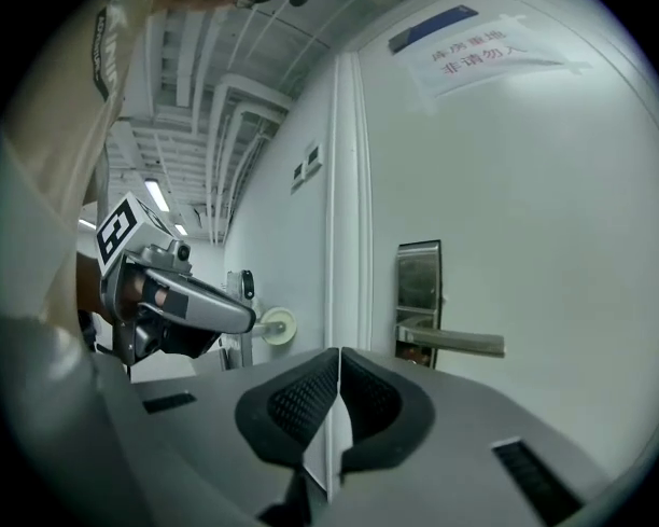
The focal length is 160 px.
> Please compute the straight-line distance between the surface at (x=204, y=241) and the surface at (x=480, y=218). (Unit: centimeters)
Around 656.5 centimeters.
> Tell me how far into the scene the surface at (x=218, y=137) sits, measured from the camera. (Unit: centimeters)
Around 116.3 centimeters.
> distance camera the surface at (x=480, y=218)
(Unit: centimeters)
Around 16.3 centimeters.
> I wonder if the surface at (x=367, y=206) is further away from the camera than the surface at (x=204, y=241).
No.
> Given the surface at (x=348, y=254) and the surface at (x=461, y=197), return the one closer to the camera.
The surface at (x=461, y=197).
